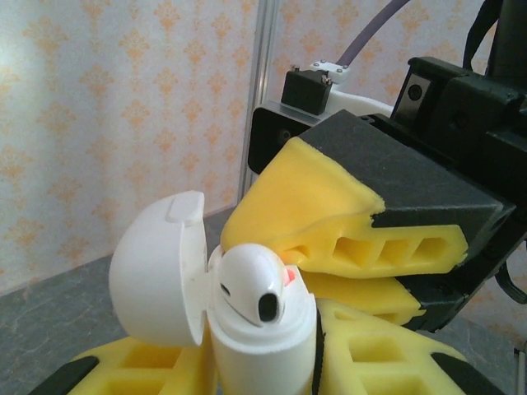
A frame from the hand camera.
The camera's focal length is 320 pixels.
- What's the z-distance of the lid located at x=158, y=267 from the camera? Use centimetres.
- Maybe 5.8 cm.
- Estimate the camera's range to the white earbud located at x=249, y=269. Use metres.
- It's roughly 0.060 m from the lens.
